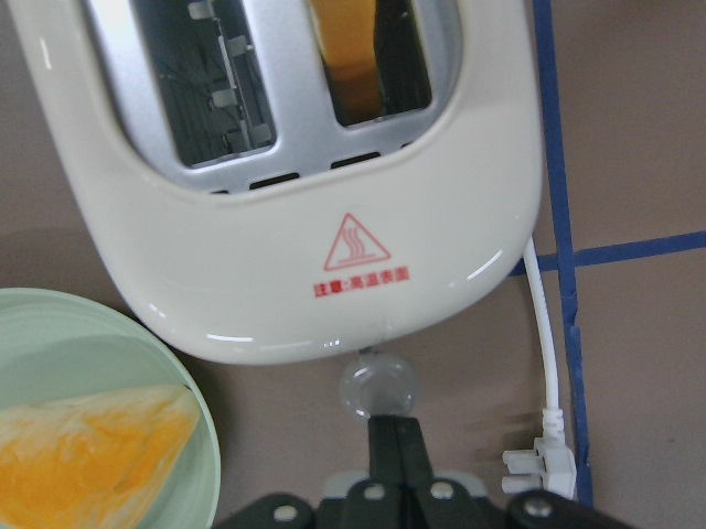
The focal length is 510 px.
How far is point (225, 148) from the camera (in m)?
0.165
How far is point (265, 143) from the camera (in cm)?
14.2
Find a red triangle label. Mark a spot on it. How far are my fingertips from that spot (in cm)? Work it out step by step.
Where the fingertips would meet: pixel (394, 452), depth ≈ 16.0 cm
Red triangle label: pixel (356, 247), depth ≈ 13.2 cm
Ahead = object depth − fingertip depth = 13.2 − 16.0 = -2.8 cm
Right of the fingertips ≈ -1.2 cm
Down from the fingertips ≈ -6.4 cm
Straight-line distance = √(ahead² + right² + down²) = √((-2.8)² + (-1.2)² + (-6.4)²) = 7.1 cm
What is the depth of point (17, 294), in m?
0.262
